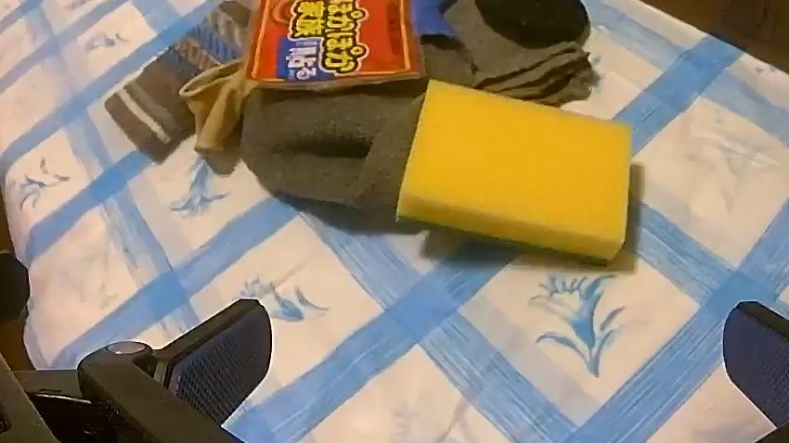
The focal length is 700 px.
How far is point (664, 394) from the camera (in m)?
0.300
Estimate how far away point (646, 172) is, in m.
0.383
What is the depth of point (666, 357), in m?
0.312
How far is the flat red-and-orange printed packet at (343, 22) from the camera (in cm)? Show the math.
Physical span ≈ 10.5 cm
Edges: (252, 28), (410, 18)
Apparent span = sqrt((410 - 252)^2 + (28 - 18)^2) = 158 px
Distance = focal length * physical span / apparent span = 700 * 10.5 / 158 = 46.5 cm
